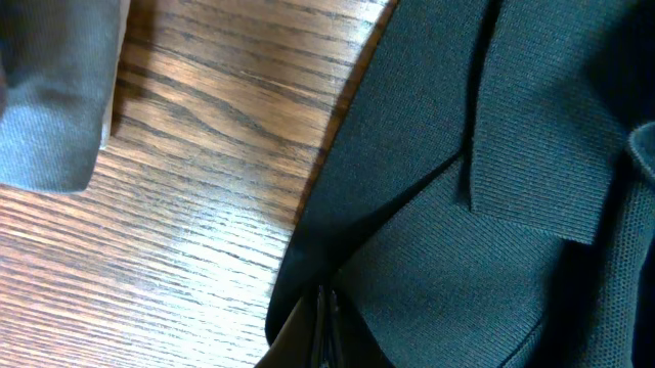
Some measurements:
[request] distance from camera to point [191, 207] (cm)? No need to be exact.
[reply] About 11cm
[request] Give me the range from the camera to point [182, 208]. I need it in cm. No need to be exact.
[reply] About 11cm
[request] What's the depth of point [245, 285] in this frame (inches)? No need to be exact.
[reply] About 5in
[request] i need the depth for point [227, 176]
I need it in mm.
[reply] About 103mm
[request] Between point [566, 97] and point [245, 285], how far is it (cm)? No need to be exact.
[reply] About 12cm
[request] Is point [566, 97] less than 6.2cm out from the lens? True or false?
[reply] False
